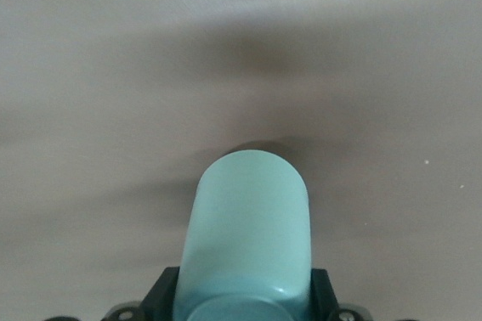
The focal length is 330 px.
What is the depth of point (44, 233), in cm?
22.9
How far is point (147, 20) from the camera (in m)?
0.171
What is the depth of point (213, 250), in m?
0.131
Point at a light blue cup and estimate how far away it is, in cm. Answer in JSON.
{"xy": [242, 316], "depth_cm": 12.1}
